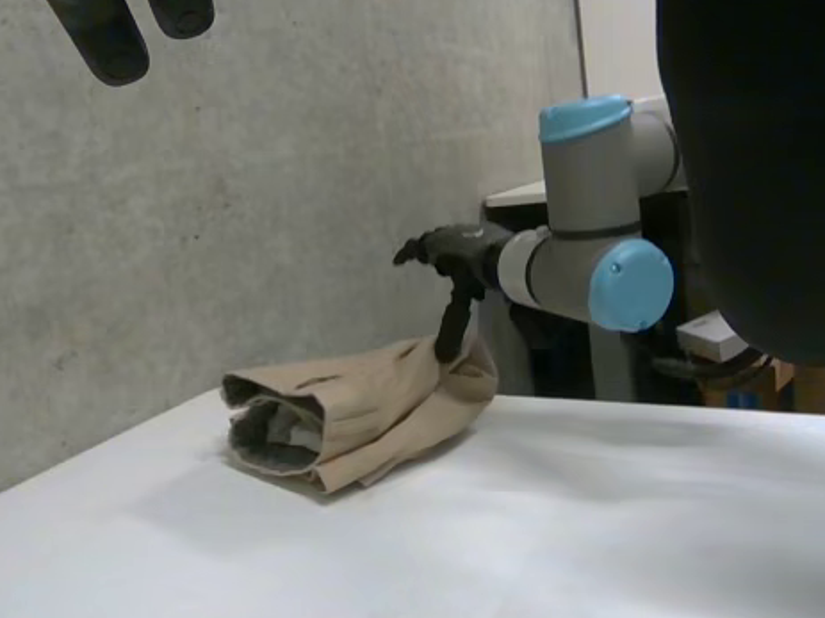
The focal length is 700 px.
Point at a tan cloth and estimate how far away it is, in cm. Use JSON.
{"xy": [334, 422], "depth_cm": 56.4}
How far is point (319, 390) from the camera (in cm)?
61.1
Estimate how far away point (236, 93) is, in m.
1.037
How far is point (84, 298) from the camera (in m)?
0.803
